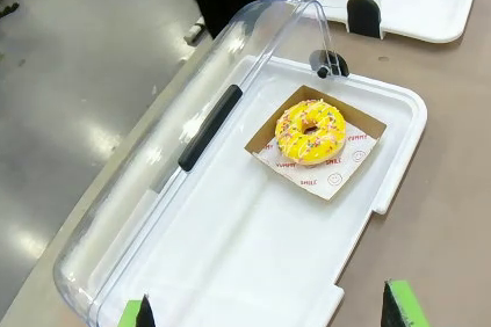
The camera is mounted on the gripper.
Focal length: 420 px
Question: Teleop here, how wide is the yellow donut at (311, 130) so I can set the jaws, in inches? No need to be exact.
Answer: 4

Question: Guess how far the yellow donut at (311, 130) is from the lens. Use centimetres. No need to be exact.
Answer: 55

